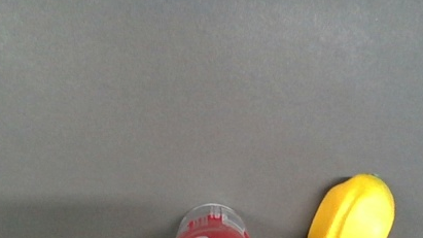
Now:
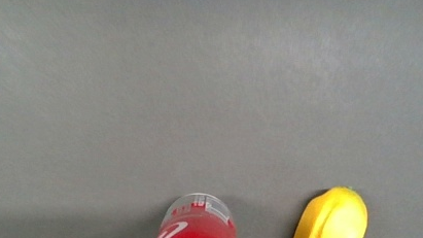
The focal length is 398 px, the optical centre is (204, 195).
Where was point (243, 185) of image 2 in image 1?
[256, 170]
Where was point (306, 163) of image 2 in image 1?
[327, 147]
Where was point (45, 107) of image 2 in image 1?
[40, 76]
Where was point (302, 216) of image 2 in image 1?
[320, 206]
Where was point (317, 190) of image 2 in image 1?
[338, 176]
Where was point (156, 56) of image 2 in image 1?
[165, 21]
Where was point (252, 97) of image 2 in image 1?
[270, 71]
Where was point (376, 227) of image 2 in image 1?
[401, 219]
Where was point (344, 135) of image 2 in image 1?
[370, 117]
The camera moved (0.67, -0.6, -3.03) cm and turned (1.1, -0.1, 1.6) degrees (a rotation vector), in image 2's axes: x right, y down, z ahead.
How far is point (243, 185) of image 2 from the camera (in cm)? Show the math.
Same point in image 1: (256, 170)
Lens distortion: small
With the camera's turn undone = (256, 170) rotated by (-1.1, 0.1, -1.6) degrees = (256, 176)
Shift in x = 256 − 243 = 13 px
Pixels from centre = 256 − 204 = 52 px
Depth = (focal length × move right − pixels from centre × move ahead) / shift = (398 × 0.67 − 52 × (-3.03)) / 13 = (266.66 − (-157.56)) / 13 = 424.22 / 13 = 32.6 cm
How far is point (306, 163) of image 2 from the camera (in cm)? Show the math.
Same point in image 1: (327, 147)
Lens distortion: small
With the camera's turn undone = (327, 147) rotated by (-1.1, 0.1, -1.6) degrees = (326, 151)
Shift in x = 326 − 306 = 20 px
Pixels from centre = 326 − 204 = 122 px
Depth = (focal length × move right − pixels from centre × move ahead) / shift = (398 × 0.67 − 122 × (-3.03)) / 20 = (266.66 − (-369.66)) / 20 = 636.32 / 20 = 31.8 cm
